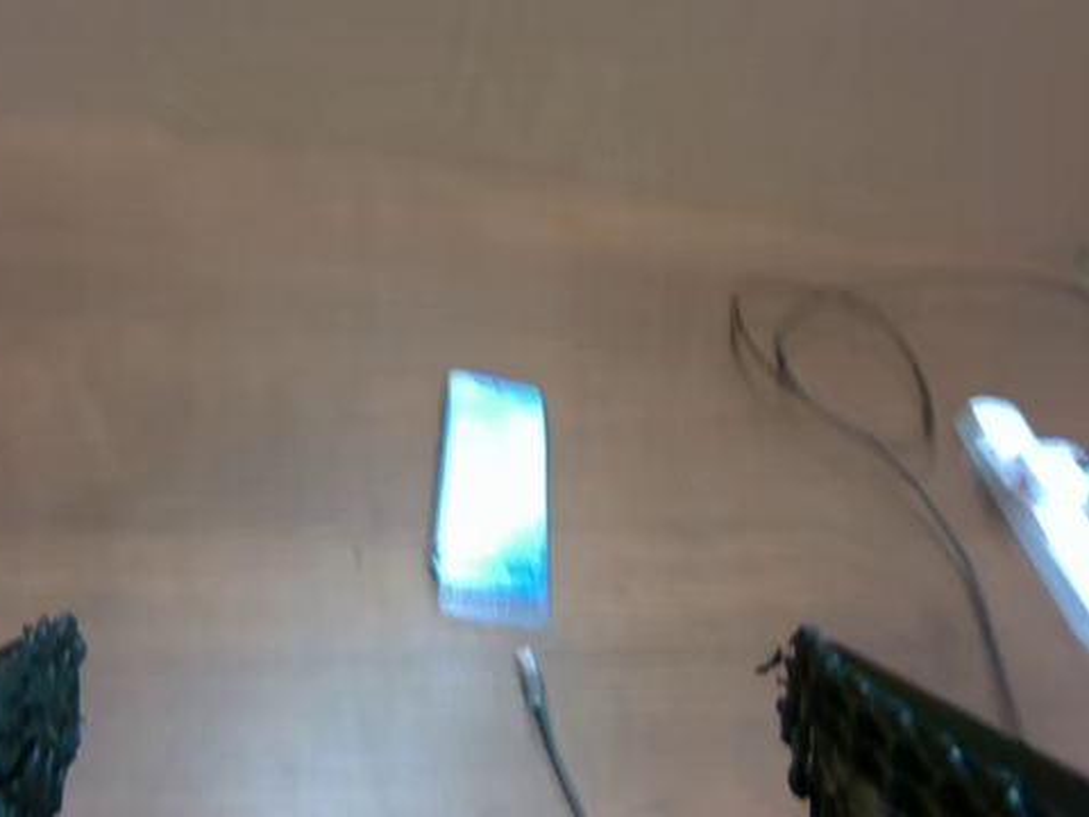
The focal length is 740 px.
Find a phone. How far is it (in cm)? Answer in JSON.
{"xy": [491, 520], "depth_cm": 48.9}
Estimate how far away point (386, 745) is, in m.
0.40
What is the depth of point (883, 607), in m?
0.54
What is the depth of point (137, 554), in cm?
42.6
